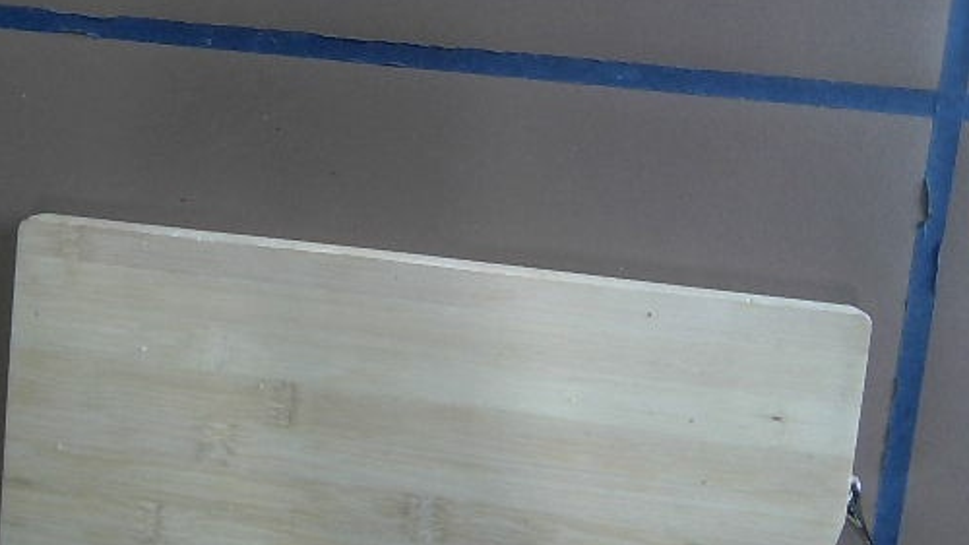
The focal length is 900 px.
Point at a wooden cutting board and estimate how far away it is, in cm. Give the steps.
Location: (272, 437)
Edge pixels: (8, 426), (847, 482)
Apparent span = √((847 − 8)² + (482 − 426)²) = 841 px
True span ≈ 33.1 cm
Depth = focal length × true span ÷ apparent span = 900 × 33.1 ÷ 841 = 35.4 cm
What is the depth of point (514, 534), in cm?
35.0
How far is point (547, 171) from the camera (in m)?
0.35
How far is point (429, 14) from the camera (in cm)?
35.6
